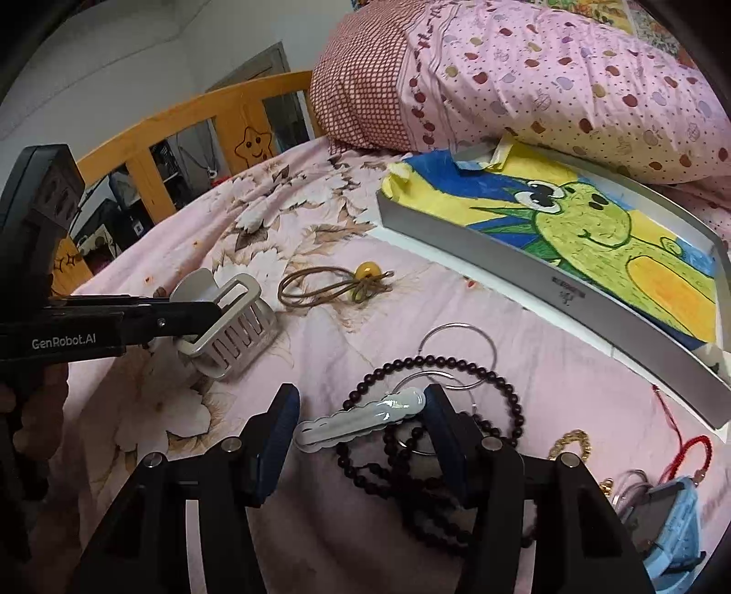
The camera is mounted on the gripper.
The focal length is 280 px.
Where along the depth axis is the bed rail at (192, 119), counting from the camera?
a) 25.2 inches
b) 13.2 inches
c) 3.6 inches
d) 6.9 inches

b

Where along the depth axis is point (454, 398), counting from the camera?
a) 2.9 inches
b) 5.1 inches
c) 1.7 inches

b

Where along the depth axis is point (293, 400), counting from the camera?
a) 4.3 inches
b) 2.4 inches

a

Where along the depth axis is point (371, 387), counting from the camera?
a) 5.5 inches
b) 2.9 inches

a

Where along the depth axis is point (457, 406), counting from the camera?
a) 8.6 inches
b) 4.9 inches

b

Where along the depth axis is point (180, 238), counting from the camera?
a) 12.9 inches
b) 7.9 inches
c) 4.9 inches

a

